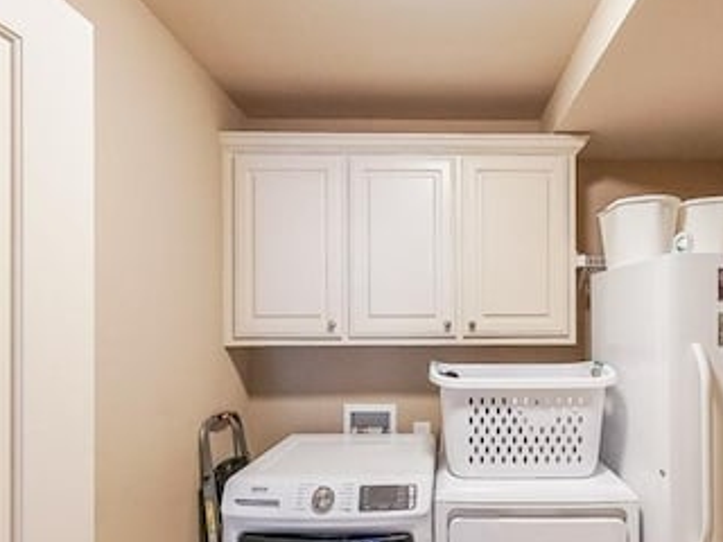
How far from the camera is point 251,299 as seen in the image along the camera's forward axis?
2.42m

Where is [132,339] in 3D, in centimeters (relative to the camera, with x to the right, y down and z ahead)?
(-62, 20, 171)

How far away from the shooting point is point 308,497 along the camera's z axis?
5.72 ft

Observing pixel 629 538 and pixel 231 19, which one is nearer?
pixel 629 538

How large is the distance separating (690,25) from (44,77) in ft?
4.74

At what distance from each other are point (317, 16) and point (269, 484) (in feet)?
4.76

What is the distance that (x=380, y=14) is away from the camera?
6.01ft

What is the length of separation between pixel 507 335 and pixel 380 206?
740mm

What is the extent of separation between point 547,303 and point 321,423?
1153 mm

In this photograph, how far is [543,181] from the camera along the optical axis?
7.64ft

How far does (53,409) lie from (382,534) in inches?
43.6

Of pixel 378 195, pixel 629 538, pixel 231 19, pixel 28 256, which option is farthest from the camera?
pixel 378 195

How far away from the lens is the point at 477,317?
232cm

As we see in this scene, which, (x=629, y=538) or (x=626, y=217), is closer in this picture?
(x=629, y=538)

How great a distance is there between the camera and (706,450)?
1.42m

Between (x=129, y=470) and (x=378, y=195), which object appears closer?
(x=129, y=470)

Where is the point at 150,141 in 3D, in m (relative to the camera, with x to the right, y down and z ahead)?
(-0.61, -0.38, 1.87)

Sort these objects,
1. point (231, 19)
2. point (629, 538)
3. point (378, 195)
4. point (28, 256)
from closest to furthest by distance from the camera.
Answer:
point (28, 256) < point (629, 538) < point (231, 19) < point (378, 195)

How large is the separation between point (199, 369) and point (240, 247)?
529mm

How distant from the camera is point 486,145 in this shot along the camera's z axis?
2.35m

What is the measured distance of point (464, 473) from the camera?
6.33 ft

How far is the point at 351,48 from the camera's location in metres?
2.07

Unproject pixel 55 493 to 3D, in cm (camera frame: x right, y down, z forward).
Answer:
(-46, 35, 93)
